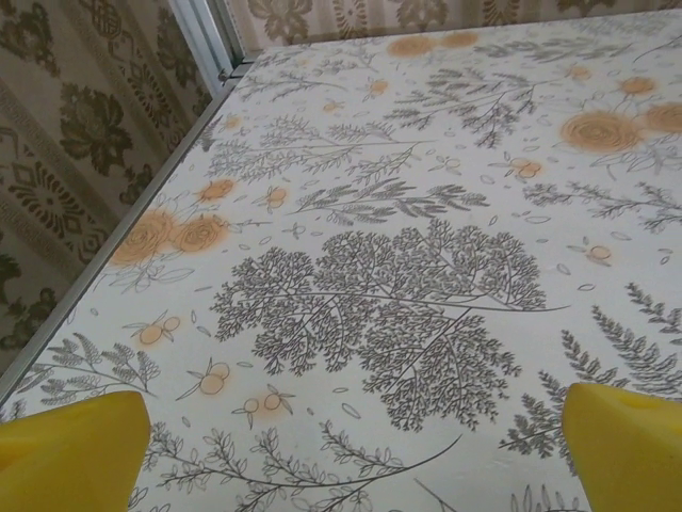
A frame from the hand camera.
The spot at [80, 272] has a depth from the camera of 12 inches.
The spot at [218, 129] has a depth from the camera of 13 inches.
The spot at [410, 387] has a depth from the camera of 6 inches.
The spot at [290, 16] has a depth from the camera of 17 inches.
